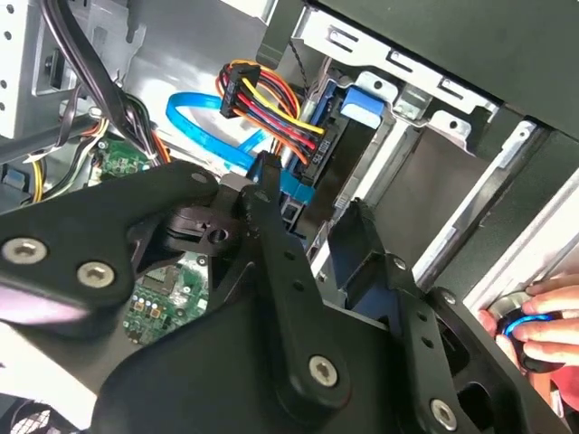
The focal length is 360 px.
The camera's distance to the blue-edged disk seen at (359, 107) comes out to 0.144 meters.
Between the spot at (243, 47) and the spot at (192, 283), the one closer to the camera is the spot at (243, 47).
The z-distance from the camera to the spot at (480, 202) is 0.151 meters.
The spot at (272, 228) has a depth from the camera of 0.099 meters.
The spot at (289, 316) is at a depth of 0.070 meters.
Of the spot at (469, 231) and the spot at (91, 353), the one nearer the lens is the spot at (91, 353).
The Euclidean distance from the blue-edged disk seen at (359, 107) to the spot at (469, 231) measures 0.071 meters.
